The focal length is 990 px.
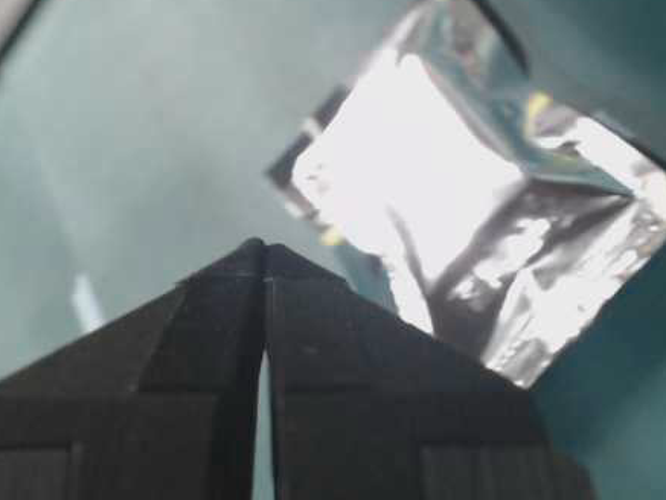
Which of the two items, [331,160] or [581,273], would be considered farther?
[331,160]

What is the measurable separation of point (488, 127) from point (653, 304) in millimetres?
93

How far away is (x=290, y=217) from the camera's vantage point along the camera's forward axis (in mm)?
452

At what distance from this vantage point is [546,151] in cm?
35.8

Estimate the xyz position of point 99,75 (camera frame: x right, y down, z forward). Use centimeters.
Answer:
(-14.5, -10.8, 60.7)

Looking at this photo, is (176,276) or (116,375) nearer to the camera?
(116,375)

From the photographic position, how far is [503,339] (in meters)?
0.345

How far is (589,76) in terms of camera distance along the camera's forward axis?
366 mm

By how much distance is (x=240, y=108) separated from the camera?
1.644ft

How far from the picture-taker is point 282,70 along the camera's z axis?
487mm

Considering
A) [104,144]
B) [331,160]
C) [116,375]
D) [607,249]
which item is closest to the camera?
[116,375]

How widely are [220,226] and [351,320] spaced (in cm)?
38.1

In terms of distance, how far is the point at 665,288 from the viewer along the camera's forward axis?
0.323m

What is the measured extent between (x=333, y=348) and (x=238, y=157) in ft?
1.304

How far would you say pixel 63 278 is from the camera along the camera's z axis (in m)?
0.569

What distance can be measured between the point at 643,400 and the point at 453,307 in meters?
0.076

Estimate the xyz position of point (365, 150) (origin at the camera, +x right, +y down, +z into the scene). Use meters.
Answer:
(0.013, -0.041, 0.410)

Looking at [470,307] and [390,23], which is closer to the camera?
[470,307]

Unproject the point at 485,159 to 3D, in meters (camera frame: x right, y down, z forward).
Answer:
(0.056, -0.033, 0.368)

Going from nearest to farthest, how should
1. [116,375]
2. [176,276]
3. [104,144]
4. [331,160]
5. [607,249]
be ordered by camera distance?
1. [116,375]
2. [607,249]
3. [331,160]
4. [176,276]
5. [104,144]

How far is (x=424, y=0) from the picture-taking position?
1.373 ft

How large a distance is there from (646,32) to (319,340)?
0.949 ft

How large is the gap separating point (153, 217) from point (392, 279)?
18.5 cm
